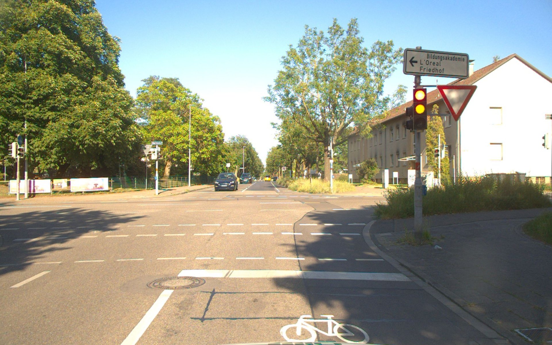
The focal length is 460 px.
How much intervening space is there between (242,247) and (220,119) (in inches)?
1759

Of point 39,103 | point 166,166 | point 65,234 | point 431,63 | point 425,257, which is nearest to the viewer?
point 425,257

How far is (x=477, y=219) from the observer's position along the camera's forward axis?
11753 millimetres

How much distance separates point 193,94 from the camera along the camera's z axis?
56.2m

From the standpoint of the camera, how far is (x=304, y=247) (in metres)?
9.24

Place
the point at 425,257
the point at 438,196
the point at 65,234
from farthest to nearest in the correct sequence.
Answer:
the point at 438,196 > the point at 65,234 > the point at 425,257

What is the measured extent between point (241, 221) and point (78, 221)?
5608mm

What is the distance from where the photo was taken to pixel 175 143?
164ft

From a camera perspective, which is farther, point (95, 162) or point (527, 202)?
point (95, 162)

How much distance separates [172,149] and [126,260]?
4744 cm

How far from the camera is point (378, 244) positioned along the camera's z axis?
983 cm

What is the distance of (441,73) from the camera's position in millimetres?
9761

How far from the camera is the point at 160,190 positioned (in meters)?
36.2

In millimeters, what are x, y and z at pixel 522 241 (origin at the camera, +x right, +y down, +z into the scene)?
(4673, 1313, 8954)

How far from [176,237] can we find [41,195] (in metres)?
23.4

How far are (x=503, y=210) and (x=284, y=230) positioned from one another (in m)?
6.97

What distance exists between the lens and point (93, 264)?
7780mm

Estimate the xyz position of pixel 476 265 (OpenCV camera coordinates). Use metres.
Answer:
(3.06, 1.42, 7.24)

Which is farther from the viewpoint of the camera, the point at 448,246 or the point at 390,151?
the point at 390,151

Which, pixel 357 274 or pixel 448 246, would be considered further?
pixel 448 246

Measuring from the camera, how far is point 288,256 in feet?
27.3

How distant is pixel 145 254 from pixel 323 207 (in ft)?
39.4

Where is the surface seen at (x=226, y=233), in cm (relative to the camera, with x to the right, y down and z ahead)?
(-132, 147, 1134)
